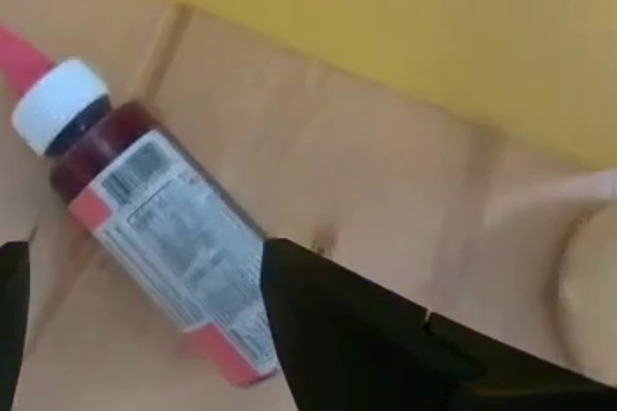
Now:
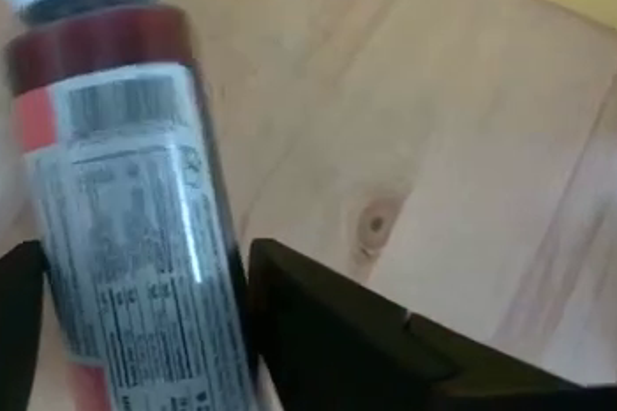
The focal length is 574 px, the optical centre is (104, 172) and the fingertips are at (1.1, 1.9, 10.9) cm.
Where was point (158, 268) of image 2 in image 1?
[206, 247]
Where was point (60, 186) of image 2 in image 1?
[127, 235]
